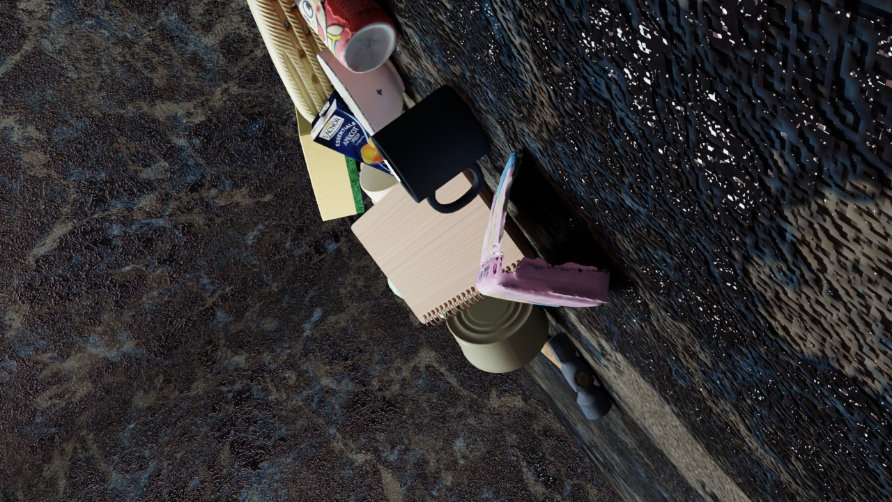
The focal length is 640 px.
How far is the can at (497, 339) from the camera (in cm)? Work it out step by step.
Opposite edges: (447, 324), (548, 325)
Actual size ~ 13.8 cm
Size in the image = sqrt((548 - 447)**2 + (325 - 324)**2) = 101 px
Distance = focal length * actual size / size in the image = 640 * 13.8 / 101 = 87.4 cm
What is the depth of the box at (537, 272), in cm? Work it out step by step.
Opposite edges: (516, 153), (517, 302)
Actual size ~ 13.1 cm
Size in the image = sqrt((517 - 516)**2 + (302 - 153)**2) = 149 px
Distance = focal length * actual size / size in the image = 640 * 13.1 / 149 = 56.3 cm
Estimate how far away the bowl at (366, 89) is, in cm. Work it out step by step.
Opposite edges: (325, 49), (382, 128)
Actual size ~ 11.1 cm
Size in the image = sqrt((382 - 325)**2 + (128 - 49)**2) = 97 px
Distance = focal length * actual size / size in the image = 640 * 11.1 / 97 = 73.2 cm
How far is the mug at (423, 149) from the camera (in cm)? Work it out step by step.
Opposite edges: (407, 109), (472, 200)
Actual size ~ 9.9 cm
Size in the image = sqrt((472 - 407)**2 + (200 - 109)**2) = 112 px
Distance = focal length * actual size / size in the image = 640 * 9.9 / 112 = 56.6 cm
